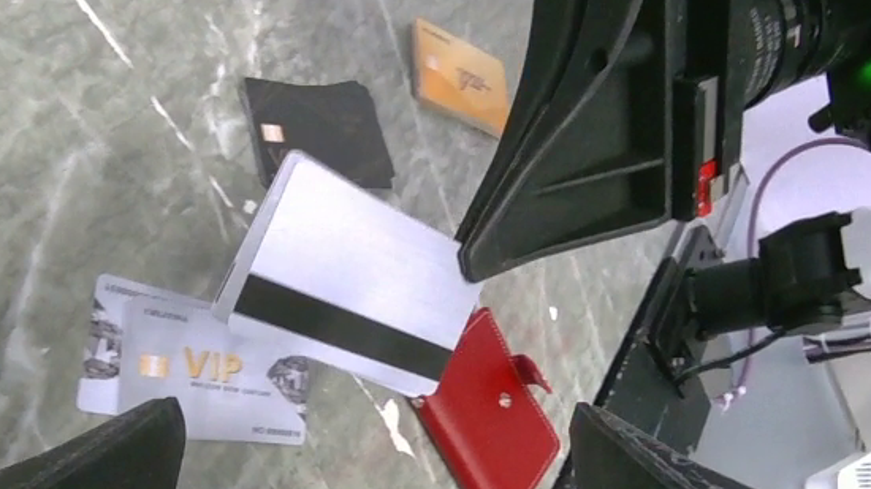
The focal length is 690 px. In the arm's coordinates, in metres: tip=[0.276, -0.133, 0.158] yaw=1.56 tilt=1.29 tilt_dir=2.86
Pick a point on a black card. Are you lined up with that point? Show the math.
Black card: at (317, 119)
Going straight down, the gripper lands at: (116, 465)
Offset right in the picture ~ 0.078 m
Offset up in the picture ~ 0.185 m
Picture right, in the arm's axes = (cos(yaw), sin(yaw)) = (cos(1.56), sin(1.56)) = (0.011, 1.000)
Picture up, in the arm's axes = (-sin(yaw), cos(yaw)) = (-1.000, 0.011)
Move = offset right * picture right + offset up * picture up = 0.078 * (0.011, 1.000) + 0.185 * (-1.000, 0.011) = (-0.184, 0.080) m
Goal = tip + move = (0.276, -0.133) + (-0.184, 0.080) = (0.092, -0.053) m
Length of the move = sqrt((-0.184)**2 + 0.080**2) = 0.201 m
Lined up (within 0.02 m)? 0.201 >= 0.02, so no
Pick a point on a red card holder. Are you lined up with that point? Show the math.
Red card holder: at (485, 420)
Going straight down, the gripper lands at: (116, 465)
Offset right in the picture ~ 0.199 m
Offset up in the picture ~ 0.041 m
Picture right, in the arm's axes = (cos(yaw), sin(yaw)) = (cos(1.56), sin(1.56)) = (0.011, 1.000)
Picture up, in the arm's axes = (-sin(yaw), cos(yaw)) = (-1.000, 0.011)
Move = offset right * picture right + offset up * picture up = 0.199 * (0.011, 1.000) + 0.041 * (-1.000, 0.011) = (-0.039, 0.199) m
Goal = tip + move = (0.276, -0.133) + (-0.039, 0.199) = (0.237, 0.066) m
Length of the move = sqrt((-0.039)**2 + 0.199**2) = 0.203 m
Lined up (within 0.02 m)? 0.203 >= 0.02, so no
